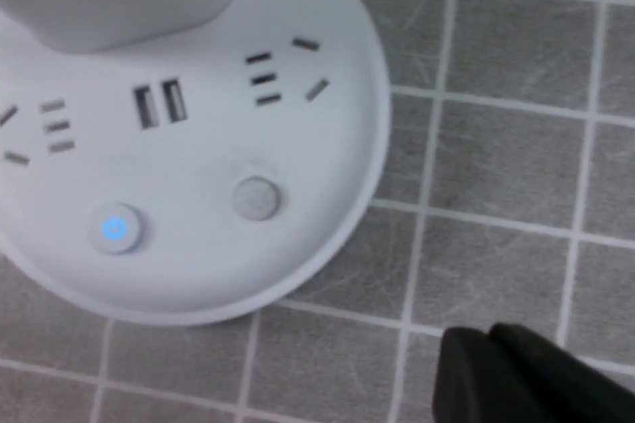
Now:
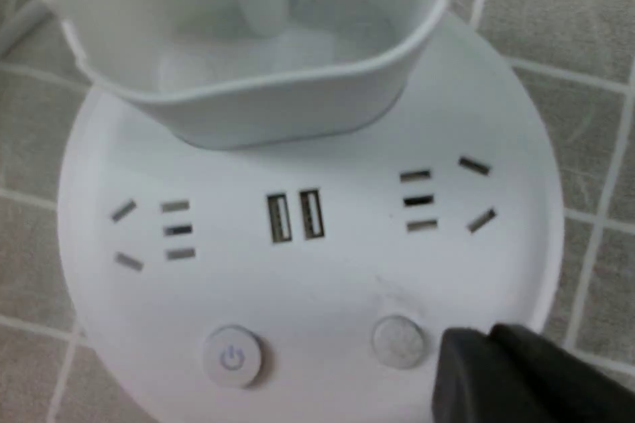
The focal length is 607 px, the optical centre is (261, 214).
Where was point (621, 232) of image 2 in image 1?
[458, 102]
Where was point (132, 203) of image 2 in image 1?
[14, 108]
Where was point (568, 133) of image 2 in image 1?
[402, 22]
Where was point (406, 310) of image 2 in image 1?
[260, 174]
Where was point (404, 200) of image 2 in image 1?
[251, 80]
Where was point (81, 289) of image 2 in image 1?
out of view
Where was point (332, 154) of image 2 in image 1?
[186, 46]
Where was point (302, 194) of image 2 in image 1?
[164, 84]
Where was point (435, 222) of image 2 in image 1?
[279, 95]
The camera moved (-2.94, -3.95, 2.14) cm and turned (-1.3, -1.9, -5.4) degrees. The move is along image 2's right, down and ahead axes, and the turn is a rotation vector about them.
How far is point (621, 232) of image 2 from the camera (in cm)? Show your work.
Match in image 1: (458, 102)
Lens distortion: small
Without the rotation = (458, 102) rotated by (1.3, 1.9, 5.4) degrees = (492, 107)
Parallax in x = 492 - 621 = -129 px
Pixels from centre = 492 - 261 = 231 px
Depth = (focal length * move right - pixels from centre * move ahead) / parallax = (607 * (-2.94) - 231 * 2.14) / (-129) = (-1784.58 - 494.34) / (-129) = -2278.92 / (-129) = 17.7 cm
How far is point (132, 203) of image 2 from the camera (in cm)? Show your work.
Match in image 1: (14, 108)
Lens distortion: small
Without the rotation = (14, 108) rotated by (1.3, 1.9, 5.4) degrees = (48, 73)
Parallax in y = 73 - 203 = -130 px
Pixels from centre = 73 - 214 = -141 px
Depth = (focal length * move down - pixels from centre * move ahead) / parallax = (607 * (-3.95) - (-141) * 2.14) / (-130) = (-2397.65 - (-301.74)) / (-130) = -2095.91 / (-130) = 16.1 cm
